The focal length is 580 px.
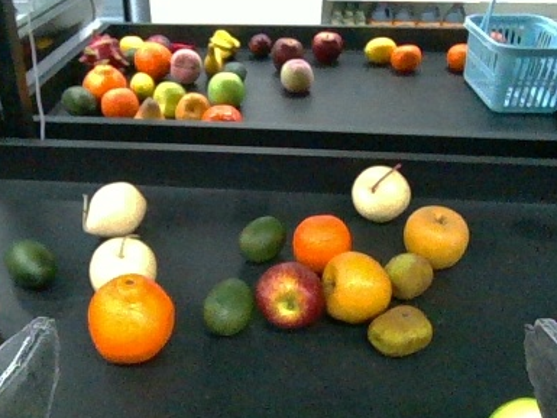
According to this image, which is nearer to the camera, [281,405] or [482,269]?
[281,405]

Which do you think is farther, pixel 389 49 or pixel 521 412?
pixel 389 49

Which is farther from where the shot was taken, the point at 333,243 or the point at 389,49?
the point at 389,49

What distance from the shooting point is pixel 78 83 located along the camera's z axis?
64.40 inches

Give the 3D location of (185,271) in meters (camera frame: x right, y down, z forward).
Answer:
(-0.134, 0.090, 0.826)

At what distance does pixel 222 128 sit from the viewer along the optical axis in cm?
117.9

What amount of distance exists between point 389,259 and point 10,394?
32.37 inches

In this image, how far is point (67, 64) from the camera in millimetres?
1573

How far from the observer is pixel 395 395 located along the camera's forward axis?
0.630 metres

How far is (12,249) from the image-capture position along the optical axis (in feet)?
2.424

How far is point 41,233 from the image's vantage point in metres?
0.882

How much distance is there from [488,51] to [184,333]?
130.2 cm

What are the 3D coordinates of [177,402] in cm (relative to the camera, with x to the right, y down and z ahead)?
(-10.8, 20.7, 60.8)

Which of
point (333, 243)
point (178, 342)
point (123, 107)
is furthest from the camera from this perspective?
point (123, 107)

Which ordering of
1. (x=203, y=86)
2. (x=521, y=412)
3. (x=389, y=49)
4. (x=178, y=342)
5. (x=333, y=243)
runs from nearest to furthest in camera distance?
(x=521, y=412) < (x=178, y=342) < (x=333, y=243) < (x=203, y=86) < (x=389, y=49)

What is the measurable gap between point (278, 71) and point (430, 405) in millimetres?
1456

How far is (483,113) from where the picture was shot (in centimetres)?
159.8

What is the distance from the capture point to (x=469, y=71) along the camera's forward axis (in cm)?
179.3

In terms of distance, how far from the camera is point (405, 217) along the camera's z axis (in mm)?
984

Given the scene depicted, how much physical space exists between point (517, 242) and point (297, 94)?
93.7 centimetres

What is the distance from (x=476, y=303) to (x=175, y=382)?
40.8cm

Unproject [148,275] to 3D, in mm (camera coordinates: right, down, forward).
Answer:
(-165, 84, 720)

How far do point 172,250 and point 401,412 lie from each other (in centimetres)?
41.6
